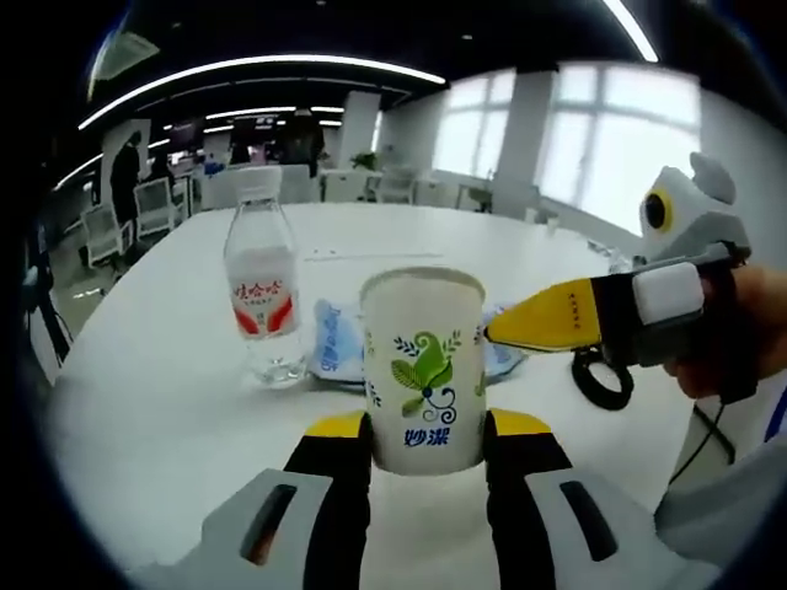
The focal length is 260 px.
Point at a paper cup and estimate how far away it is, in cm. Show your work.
Pixel: (422, 310)
Edge pixels: (364, 371), (482, 369)
Size in the image = √((482 - 364)² + (371 - 369)²) = 118 px
Actual size ≈ 4.7 cm
Depth = focal length × actual size / size in the image = 260 × 4.7 / 118 = 10.4 cm
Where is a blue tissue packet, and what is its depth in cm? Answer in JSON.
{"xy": [337, 357], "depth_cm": 23.8}
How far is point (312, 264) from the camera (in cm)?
42.8
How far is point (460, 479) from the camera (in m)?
0.158
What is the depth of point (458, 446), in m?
0.088
